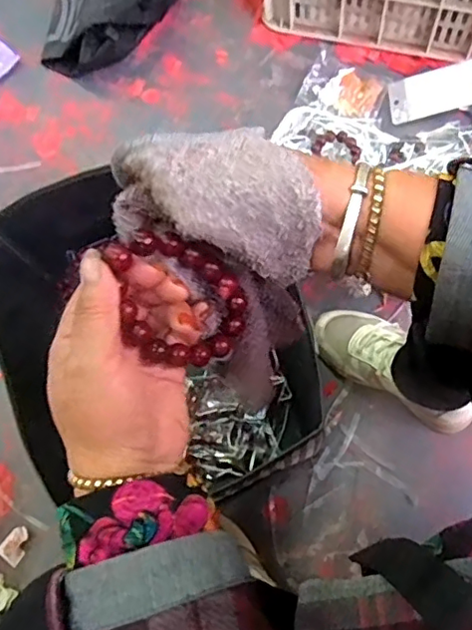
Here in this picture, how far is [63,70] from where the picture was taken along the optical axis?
3.414ft

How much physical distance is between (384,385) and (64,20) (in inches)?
32.34

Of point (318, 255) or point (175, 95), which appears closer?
point (318, 255)

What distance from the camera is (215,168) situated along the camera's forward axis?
30.0cm

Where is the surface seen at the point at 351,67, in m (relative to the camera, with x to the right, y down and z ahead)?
(0.191, -0.402, 0.966)

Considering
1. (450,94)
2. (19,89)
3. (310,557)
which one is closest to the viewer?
(310,557)

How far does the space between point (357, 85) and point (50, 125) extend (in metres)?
0.515

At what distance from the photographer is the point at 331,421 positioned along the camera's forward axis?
786mm

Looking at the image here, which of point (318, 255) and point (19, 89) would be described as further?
point (19, 89)

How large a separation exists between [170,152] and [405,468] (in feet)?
1.977

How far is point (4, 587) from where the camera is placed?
74.9 cm

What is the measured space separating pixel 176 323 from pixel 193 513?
0.329 feet

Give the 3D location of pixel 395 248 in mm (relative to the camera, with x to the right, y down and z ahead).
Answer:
(87, -35, 309)

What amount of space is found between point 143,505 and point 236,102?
80.1 centimetres

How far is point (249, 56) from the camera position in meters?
1.023

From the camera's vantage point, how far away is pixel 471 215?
0.291m

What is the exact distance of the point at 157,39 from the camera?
1.022 m

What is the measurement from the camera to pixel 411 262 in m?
0.309

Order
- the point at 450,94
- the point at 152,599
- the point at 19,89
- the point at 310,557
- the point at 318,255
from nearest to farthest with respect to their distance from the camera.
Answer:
1. the point at 152,599
2. the point at 318,255
3. the point at 310,557
4. the point at 450,94
5. the point at 19,89

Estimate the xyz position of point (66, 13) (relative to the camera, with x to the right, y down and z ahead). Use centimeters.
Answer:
(-28.5, -50.9, 104.9)

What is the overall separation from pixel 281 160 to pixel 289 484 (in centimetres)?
55.9

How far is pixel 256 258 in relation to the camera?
315 millimetres

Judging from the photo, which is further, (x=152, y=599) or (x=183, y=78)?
(x=183, y=78)
